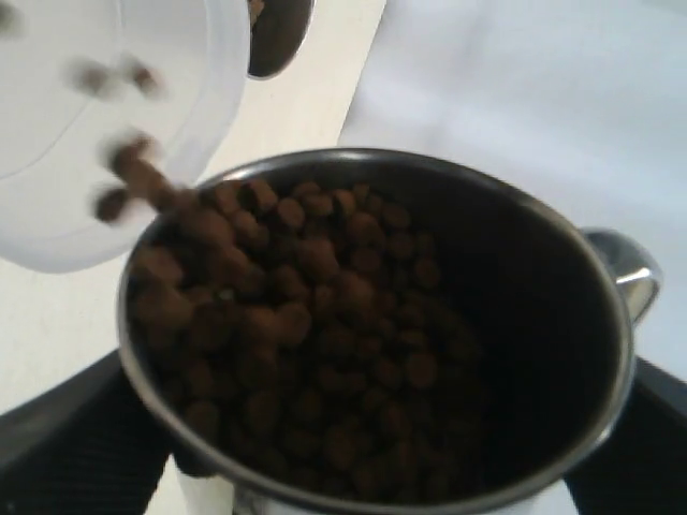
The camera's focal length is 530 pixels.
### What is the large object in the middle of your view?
A metal cup with a handle

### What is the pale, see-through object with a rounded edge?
A translucent plastic container

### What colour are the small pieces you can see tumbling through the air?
They are brown.

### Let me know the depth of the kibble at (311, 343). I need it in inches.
4.3 inches

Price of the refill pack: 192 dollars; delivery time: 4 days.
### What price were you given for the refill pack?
The refill pack costs 192 dollars.

